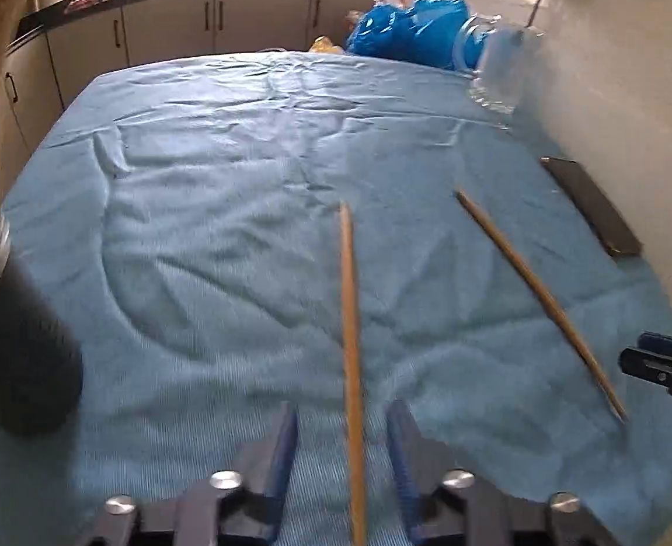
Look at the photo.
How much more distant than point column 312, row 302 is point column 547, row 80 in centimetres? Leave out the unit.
34.8
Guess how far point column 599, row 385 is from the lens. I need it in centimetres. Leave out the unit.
20.3
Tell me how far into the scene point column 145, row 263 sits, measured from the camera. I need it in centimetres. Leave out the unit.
21.4
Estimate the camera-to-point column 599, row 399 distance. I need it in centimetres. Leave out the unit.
19.6
